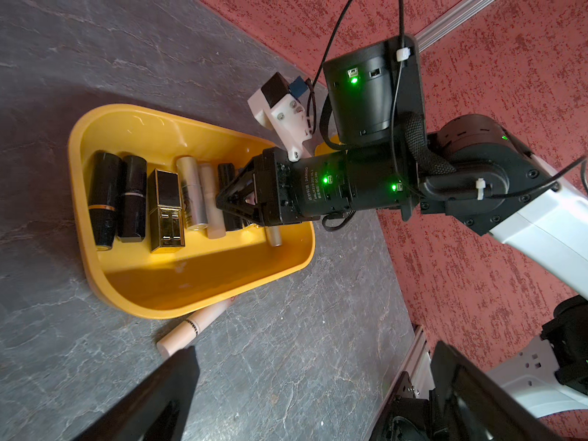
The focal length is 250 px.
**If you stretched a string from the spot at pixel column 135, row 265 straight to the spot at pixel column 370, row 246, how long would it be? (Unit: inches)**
Around 20.6 inches, point to point.

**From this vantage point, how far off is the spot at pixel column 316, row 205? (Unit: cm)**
Around 23.4 centimeters.

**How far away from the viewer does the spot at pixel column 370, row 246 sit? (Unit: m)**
0.633 meters from the camera.

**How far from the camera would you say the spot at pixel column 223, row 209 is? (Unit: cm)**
I'd say 29.4 centimeters.

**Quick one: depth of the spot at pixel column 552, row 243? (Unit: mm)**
I'd estimate 173 millimeters.

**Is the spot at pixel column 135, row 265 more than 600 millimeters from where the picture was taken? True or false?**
False.

